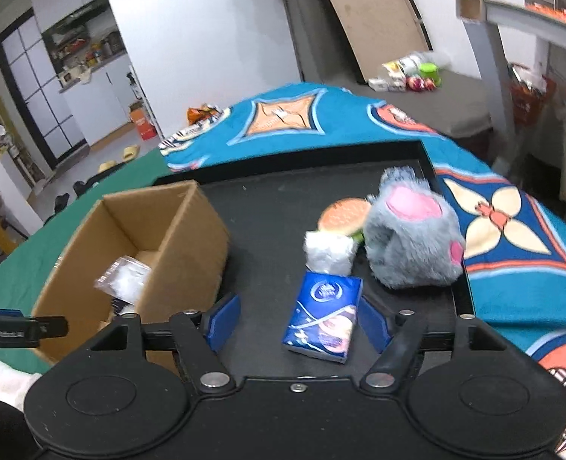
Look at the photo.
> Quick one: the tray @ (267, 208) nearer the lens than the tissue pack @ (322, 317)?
No
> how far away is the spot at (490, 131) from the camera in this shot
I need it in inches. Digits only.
17
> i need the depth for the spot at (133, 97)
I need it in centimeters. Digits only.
209
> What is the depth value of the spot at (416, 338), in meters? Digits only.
0.07
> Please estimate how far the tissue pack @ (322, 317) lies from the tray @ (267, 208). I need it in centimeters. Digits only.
17
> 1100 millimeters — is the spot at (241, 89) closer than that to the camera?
No
